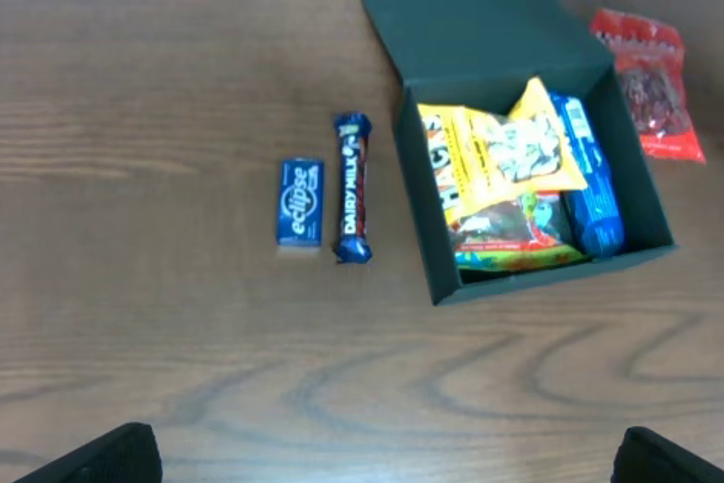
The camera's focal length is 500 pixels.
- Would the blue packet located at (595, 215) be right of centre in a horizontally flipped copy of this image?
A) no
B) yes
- A
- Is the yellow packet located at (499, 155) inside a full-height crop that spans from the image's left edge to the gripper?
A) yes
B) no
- B
